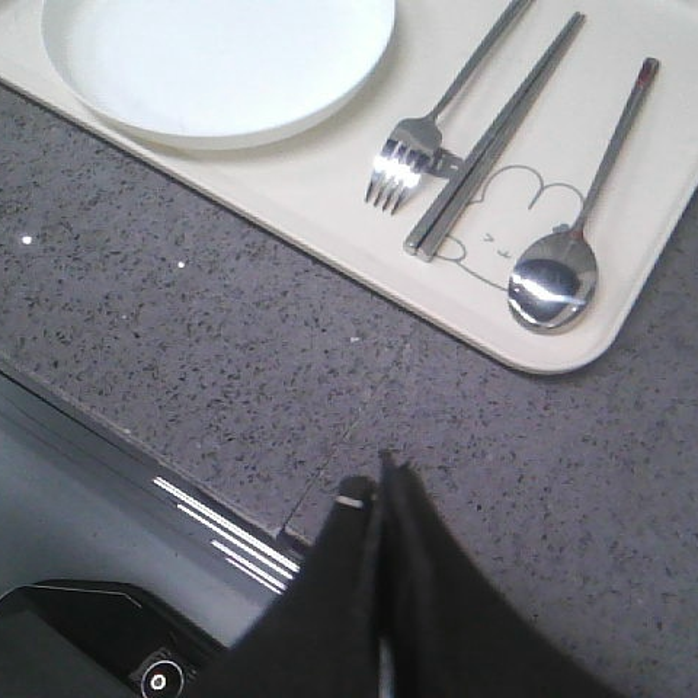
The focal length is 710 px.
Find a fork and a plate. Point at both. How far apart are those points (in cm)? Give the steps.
Fork: pixel (412, 151), depth ≈ 35.5 cm
Plate: pixel (186, 73), depth ≈ 37.9 cm
Gap across the image ≈ 12.6 cm
Depth gap = 37.9 − 35.5 = 2.4 cm
Total distance = √(gap across the image² + depth gap²) = √(12.6² + 2.4²) = 12.8 cm
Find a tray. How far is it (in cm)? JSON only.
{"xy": [298, 185], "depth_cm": 35.1}
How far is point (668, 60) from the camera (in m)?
0.394
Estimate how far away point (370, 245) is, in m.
0.336
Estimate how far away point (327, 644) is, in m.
0.069
